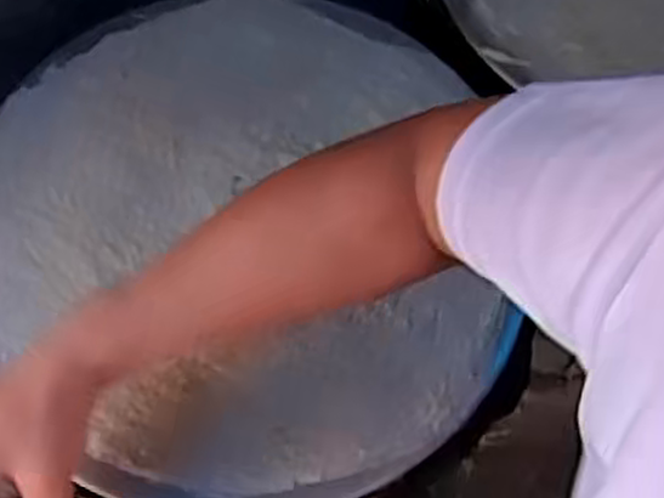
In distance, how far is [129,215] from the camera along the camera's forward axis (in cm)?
57.7

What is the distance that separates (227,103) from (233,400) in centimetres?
20.7

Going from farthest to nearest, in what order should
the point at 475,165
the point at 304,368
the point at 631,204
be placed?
the point at 304,368, the point at 475,165, the point at 631,204

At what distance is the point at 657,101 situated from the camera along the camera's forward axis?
0.283m

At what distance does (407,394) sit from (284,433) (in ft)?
0.255

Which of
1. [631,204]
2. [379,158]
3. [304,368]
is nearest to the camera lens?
[631,204]

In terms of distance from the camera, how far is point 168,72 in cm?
62.5

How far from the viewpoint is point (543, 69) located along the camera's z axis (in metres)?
0.655

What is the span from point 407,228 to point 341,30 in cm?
27.8

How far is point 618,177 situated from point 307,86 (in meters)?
0.368

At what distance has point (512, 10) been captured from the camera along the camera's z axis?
67.6cm

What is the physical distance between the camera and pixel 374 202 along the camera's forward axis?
412mm

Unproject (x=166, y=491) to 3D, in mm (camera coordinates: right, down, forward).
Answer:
(-96, 141, 512)

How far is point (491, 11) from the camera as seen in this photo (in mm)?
676

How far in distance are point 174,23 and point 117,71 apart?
0.181 feet

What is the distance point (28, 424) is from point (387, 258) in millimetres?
188

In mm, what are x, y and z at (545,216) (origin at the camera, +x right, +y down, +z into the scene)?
(70, -11, 309)

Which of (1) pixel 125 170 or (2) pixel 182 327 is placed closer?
(2) pixel 182 327

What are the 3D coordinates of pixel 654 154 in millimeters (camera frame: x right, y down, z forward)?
(91, -27, 268)

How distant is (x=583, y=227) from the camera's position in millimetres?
293

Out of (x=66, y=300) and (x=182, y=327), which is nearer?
(x=182, y=327)

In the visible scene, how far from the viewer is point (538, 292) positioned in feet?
1.070

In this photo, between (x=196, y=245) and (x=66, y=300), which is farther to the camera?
(x=66, y=300)
